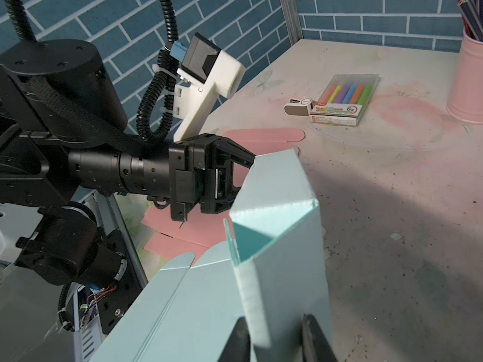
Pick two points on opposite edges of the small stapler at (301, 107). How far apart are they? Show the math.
Actual span ≈ 6.4 cm
Edges: (284, 107), (312, 107)
Span in the image = 312 − 284 = 28 px
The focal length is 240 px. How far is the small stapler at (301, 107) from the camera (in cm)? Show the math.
Depth = focal length × actual span ÷ span in the image = 240 × 6.4 ÷ 28 = 54.9 cm
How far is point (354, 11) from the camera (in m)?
0.63
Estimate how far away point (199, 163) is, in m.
0.20
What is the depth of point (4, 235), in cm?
28.7
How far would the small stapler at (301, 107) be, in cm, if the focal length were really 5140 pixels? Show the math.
Depth = focal length × actual span ÷ span in the image = 5140 × 6.4 ÷ 28 = 1174.9 cm
